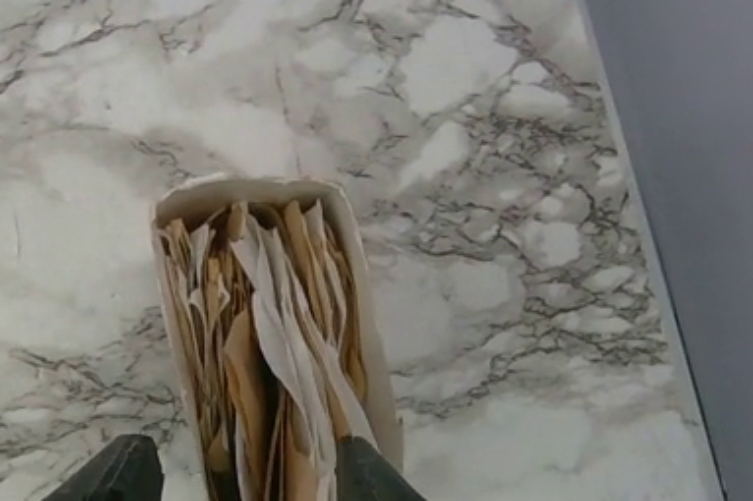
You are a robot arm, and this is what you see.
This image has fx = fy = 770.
Determine whether the gripper is lined up with the paper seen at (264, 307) to a tolerance of 50 mm. Yes
How far in the gripper's pointing direction does the paper lie beyond the fingertips? Around 63 mm forward.
